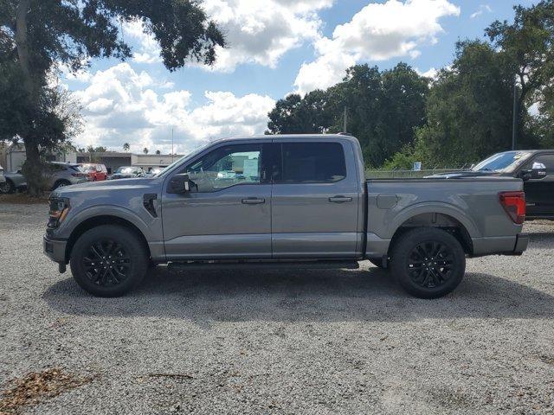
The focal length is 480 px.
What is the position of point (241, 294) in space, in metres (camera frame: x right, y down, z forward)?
(-0.44, 1.08, 6.00)

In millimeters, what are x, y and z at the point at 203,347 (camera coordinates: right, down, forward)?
(-647, 1236, 4285)

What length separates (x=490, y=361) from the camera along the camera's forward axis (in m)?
3.99

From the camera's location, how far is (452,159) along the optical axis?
38906 millimetres

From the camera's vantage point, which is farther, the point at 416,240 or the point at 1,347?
the point at 416,240

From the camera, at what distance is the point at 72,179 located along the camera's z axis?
933 inches

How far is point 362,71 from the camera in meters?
59.9

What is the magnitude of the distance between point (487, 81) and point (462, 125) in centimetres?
349

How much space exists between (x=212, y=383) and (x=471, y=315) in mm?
3065

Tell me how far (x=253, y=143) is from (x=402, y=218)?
2010 millimetres

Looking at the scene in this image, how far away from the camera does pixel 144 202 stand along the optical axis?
5.72 m

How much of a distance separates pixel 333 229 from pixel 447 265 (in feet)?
4.69

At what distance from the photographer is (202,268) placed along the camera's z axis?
5668mm

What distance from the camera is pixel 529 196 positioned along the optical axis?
9.93 m

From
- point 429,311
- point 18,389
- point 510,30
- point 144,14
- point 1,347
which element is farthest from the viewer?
point 510,30

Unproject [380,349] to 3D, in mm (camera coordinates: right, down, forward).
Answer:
(905, 1246, 4238)

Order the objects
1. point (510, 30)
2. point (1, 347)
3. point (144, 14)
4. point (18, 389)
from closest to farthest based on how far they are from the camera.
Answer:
point (18, 389) < point (1, 347) < point (144, 14) < point (510, 30)

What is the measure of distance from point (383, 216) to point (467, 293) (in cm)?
156

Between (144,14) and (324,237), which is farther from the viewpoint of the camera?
(144,14)

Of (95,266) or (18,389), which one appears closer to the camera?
(18,389)

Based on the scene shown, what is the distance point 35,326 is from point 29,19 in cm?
2017

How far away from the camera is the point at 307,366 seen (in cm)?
388

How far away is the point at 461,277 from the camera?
5.78m
